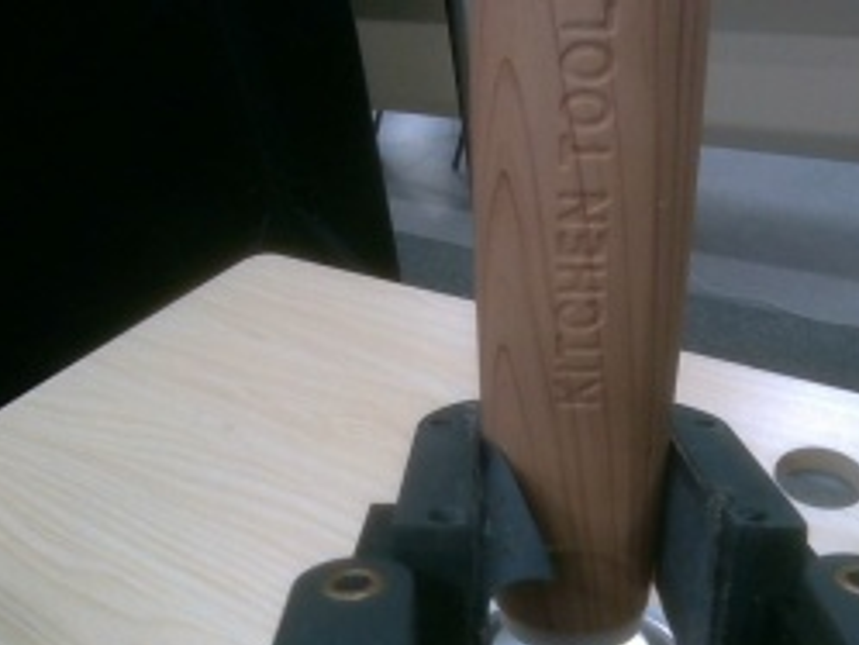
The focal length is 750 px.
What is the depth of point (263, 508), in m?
0.440
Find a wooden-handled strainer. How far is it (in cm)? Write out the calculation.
Pixel: (591, 294)
Endpoints: (477, 327), (681, 327)
Size in the image = 681 - 477 = 204 px
Actual size ≈ 2.3 cm
Depth = focal length · actual size / size in the image = 750 · 2.3 / 204 = 8.5 cm
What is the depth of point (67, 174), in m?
1.065
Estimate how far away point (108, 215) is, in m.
1.140
